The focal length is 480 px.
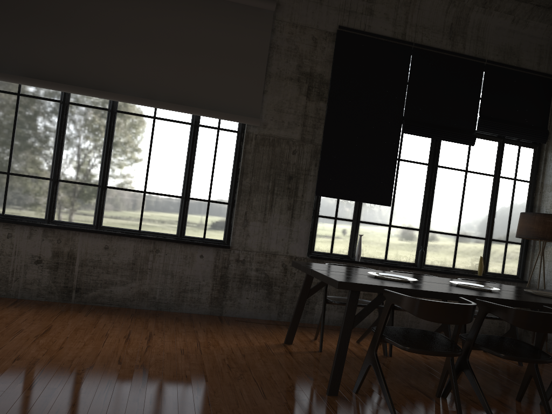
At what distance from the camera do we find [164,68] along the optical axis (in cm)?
647

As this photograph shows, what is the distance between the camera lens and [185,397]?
370 cm

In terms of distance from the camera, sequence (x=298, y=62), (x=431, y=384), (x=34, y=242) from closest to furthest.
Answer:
(x=431, y=384) < (x=34, y=242) < (x=298, y=62)

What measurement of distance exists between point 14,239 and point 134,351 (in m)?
2.70

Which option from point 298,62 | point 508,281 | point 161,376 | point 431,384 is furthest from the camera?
point 508,281

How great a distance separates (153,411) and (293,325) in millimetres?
2550

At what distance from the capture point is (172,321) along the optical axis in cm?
608

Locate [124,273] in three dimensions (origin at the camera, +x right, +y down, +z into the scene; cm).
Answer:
(-205, 69, 648)

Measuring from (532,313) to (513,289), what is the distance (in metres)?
2.01

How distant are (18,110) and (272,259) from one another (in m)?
3.92

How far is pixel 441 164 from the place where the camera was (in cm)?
756

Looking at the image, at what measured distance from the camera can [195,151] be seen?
6.73 m

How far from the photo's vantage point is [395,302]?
13.0ft

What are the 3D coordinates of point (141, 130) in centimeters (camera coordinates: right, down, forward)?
(-185, -126, 656)

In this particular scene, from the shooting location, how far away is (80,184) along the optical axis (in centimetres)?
641

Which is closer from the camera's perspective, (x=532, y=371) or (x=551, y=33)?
(x=532, y=371)

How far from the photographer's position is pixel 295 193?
22.8ft

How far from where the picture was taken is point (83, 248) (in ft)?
20.9

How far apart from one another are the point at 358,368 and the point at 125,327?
267 cm

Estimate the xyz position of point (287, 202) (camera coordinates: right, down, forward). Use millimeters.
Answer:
(160, -283, 6937)

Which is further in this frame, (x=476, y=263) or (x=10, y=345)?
(x=476, y=263)

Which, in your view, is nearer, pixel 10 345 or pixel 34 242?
pixel 10 345

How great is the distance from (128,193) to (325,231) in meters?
2.89
